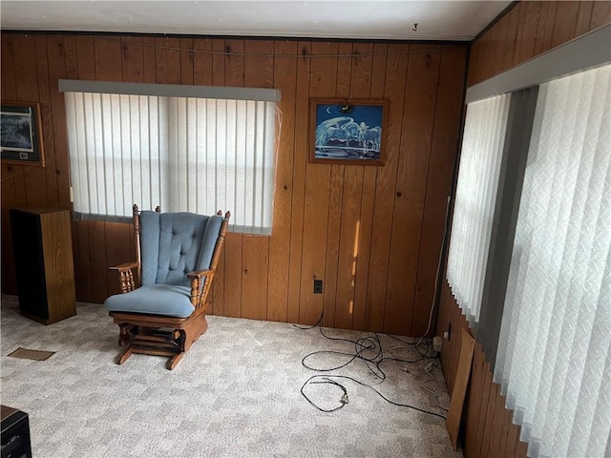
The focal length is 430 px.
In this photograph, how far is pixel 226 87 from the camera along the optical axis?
313 cm

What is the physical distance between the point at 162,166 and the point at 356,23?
177cm

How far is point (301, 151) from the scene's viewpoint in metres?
3.21

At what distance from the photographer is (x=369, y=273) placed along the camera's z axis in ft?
10.9

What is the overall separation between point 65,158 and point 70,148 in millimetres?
107

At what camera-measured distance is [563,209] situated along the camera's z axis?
4.06 feet

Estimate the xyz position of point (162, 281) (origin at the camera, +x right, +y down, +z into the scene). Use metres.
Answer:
(-1.04, 0.39, 3.14)

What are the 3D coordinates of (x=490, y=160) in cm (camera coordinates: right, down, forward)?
(85, -31, 198)

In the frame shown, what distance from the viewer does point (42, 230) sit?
313cm

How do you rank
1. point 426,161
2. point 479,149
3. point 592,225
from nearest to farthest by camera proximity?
point 592,225 < point 479,149 < point 426,161

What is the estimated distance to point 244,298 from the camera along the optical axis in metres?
3.51

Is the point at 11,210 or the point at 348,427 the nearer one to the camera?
the point at 348,427

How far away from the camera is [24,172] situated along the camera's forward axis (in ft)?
11.7

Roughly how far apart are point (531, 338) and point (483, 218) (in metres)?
0.75

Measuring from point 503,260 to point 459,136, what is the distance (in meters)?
1.54

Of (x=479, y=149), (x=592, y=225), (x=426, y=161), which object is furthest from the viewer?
(x=426, y=161)

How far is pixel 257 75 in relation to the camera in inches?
124

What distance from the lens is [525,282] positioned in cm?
144

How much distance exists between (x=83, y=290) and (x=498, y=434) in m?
3.36

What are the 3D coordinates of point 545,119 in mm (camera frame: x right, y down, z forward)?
(779, -355, 1393)

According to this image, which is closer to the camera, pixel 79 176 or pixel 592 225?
pixel 592 225

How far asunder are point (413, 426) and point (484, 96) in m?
1.75

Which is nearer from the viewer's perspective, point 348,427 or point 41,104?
point 348,427
